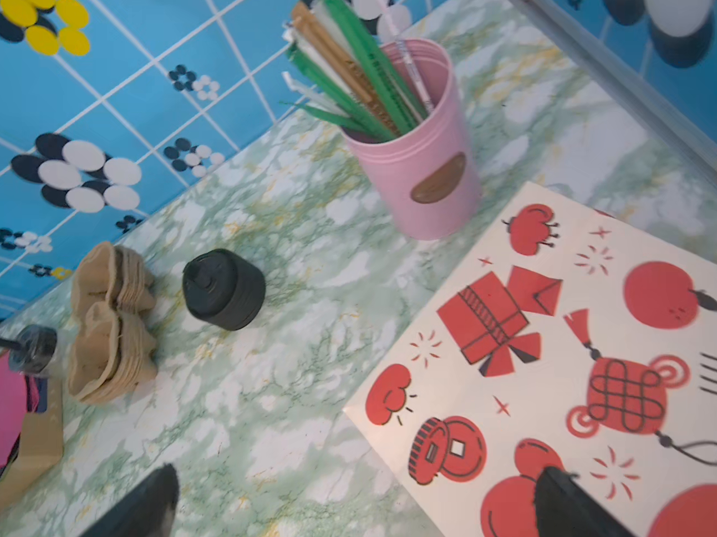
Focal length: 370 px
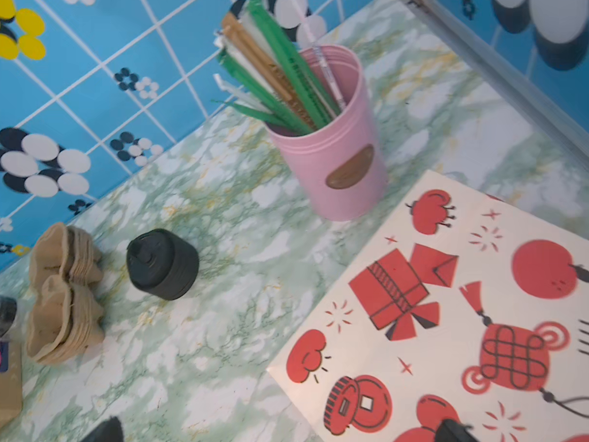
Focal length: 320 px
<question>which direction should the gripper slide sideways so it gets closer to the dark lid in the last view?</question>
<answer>Left.</answer>
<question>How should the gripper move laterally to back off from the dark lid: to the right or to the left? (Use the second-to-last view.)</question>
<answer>Right.</answer>
